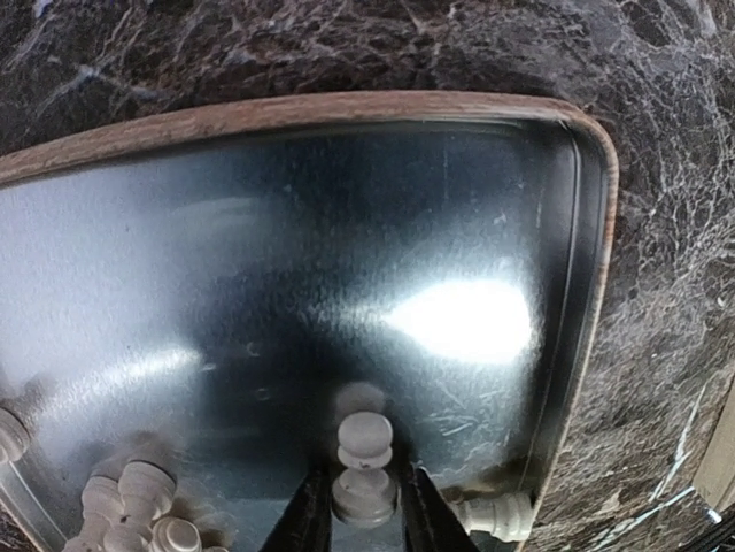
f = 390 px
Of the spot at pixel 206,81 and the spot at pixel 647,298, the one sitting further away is the spot at pixel 647,298.
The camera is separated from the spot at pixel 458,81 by 0.066 m.
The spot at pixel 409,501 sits 0.077 m from the camera.
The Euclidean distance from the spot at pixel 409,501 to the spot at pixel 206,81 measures 0.094 m.
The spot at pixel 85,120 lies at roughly 0.060 m from the camera.
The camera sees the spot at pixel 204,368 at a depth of 0.080 m.
